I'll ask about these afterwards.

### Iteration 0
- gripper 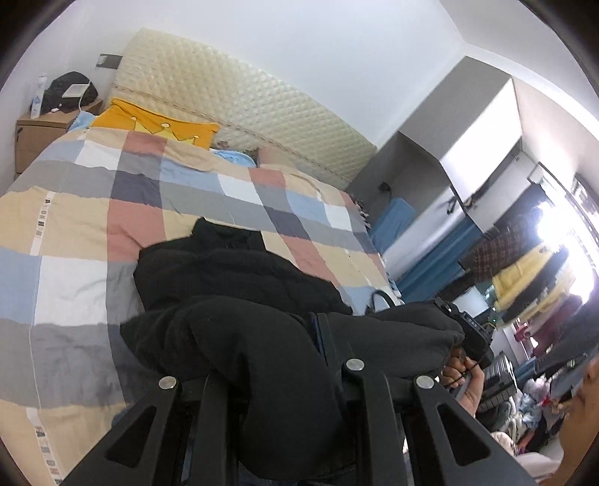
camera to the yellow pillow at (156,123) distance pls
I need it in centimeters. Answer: 76.8 cm
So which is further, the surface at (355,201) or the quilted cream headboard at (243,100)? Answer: The surface at (355,201)

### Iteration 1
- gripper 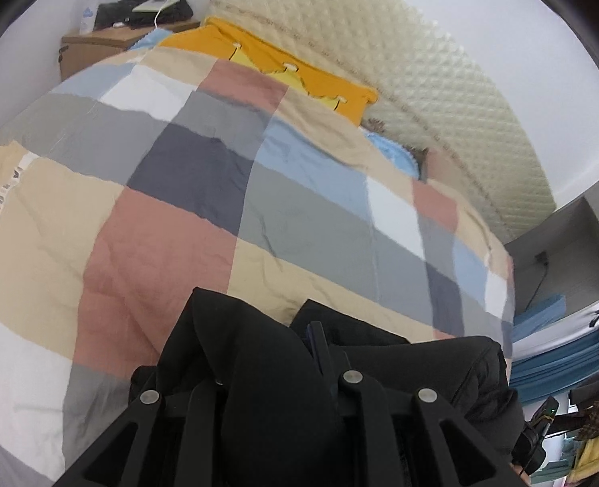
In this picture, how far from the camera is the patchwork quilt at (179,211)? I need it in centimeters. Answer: 30.0 cm
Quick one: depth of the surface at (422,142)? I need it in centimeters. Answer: 80.6 cm
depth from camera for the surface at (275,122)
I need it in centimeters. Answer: 48.0 cm

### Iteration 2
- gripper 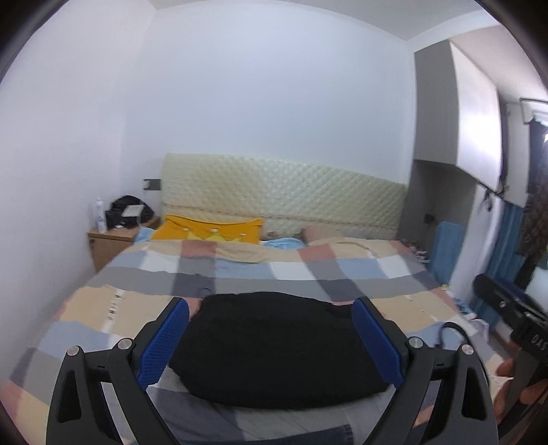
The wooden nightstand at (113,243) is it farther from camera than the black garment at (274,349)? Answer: Yes
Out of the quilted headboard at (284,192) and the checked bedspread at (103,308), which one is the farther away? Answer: The quilted headboard
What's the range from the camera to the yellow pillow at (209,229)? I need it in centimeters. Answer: 118.1 cm
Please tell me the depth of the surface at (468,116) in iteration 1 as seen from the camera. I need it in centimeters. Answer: 66.9 cm
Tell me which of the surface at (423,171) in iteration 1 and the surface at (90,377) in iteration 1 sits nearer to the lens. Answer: The surface at (90,377) in iteration 1
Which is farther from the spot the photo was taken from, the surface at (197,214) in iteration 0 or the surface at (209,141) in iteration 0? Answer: The surface at (209,141) in iteration 0
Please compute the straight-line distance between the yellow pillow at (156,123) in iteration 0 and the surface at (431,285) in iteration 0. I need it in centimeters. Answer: 261.5 cm
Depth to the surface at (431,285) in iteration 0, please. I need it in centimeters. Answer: 213.6 cm
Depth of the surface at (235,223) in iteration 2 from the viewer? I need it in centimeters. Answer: 127.3 cm
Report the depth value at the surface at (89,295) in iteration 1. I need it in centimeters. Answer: 18.9 cm
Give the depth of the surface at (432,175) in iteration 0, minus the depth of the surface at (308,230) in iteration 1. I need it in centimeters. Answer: 111.8 cm
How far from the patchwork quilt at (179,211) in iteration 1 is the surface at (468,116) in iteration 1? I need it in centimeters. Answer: 97.4 cm
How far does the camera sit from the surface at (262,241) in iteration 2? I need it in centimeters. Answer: 140.9 cm
